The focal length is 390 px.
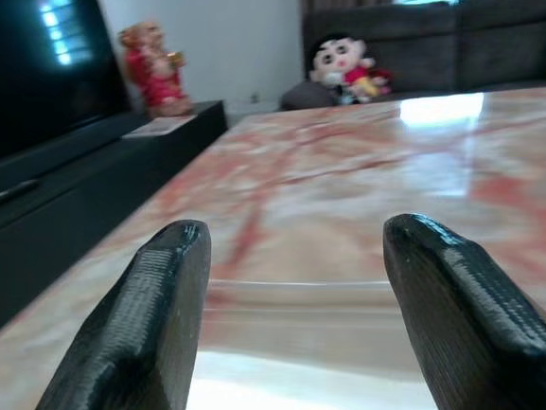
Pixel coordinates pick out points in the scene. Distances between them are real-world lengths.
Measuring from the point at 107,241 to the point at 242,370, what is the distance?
236 millimetres

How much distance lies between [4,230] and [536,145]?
3.386 ft

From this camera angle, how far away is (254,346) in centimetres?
23.2

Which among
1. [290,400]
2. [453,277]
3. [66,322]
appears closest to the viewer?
[453,277]

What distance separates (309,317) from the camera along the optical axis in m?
0.246

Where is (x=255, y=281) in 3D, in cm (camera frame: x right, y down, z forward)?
(-1.3, 5.6, 28.7)

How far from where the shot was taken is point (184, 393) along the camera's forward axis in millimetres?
73

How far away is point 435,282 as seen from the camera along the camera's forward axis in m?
0.072

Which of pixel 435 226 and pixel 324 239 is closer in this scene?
pixel 435 226

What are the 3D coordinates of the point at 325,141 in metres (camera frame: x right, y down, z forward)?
(0.079, -0.096, 0.579)

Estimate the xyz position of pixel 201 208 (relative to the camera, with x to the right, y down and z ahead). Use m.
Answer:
(-0.079, 0.003, 0.427)

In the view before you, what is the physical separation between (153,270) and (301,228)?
0.286m

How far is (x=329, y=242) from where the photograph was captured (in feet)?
1.054

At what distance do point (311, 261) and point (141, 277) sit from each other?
0.789 ft

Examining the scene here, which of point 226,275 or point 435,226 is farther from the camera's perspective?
point 226,275

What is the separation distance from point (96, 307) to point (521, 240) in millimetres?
310

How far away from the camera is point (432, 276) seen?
7.4 cm

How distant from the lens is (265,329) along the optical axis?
0.243m

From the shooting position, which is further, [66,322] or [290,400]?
[66,322]

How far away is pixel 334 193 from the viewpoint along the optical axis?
406mm

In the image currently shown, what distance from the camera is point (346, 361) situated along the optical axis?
21.3 centimetres

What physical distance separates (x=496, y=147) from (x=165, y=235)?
477mm

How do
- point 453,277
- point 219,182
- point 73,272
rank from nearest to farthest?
1. point 453,277
2. point 73,272
3. point 219,182
